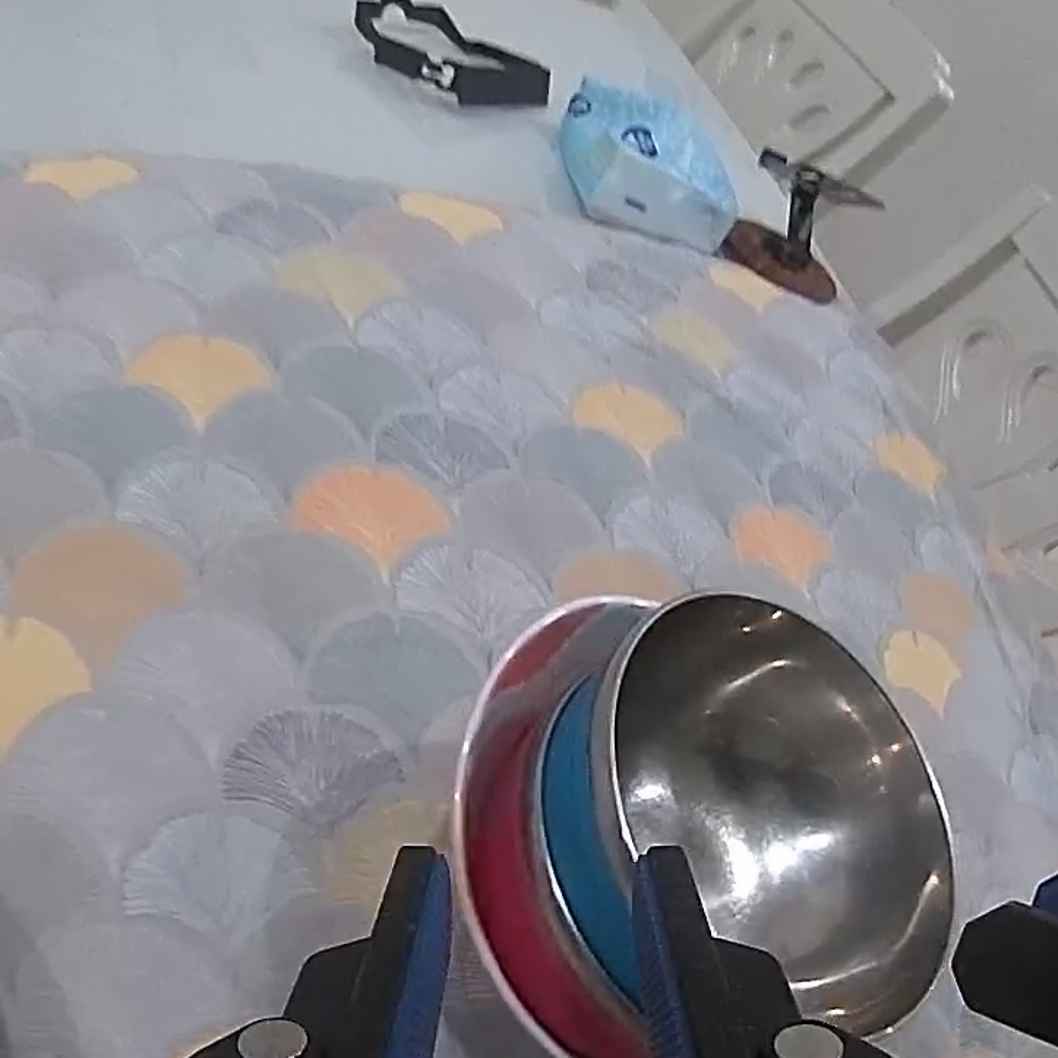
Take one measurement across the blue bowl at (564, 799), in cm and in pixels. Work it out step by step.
True size ≈ 6.0 cm
Opposite edges: (563, 700), (598, 964)
Apparent size = sqrt((598 - 563)^2 + (964 - 700)^2) = 266 px
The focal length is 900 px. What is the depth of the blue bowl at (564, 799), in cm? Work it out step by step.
Depth = focal length * true size / apparent size = 900 * 6.0 / 266 = 20.3 cm
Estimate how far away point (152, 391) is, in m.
0.315
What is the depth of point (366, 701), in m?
0.289
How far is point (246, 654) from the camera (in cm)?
28.1
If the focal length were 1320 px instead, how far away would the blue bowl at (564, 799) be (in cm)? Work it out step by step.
Depth = focal length * true size / apparent size = 1320 * 6.0 / 266 = 29.8 cm
